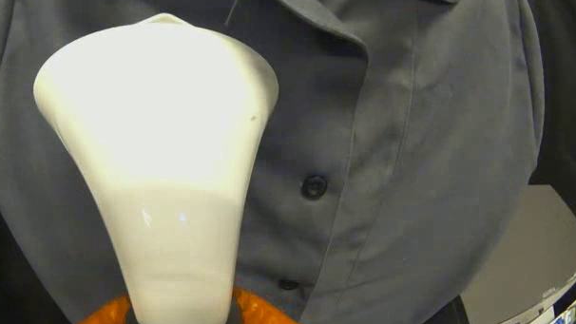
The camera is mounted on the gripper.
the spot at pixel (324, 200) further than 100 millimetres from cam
Yes
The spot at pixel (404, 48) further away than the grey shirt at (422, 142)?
No
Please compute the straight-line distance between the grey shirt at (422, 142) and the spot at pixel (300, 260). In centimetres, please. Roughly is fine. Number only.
13
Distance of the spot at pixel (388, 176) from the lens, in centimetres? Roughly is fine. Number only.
21
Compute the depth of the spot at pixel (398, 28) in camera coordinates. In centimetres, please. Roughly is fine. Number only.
17
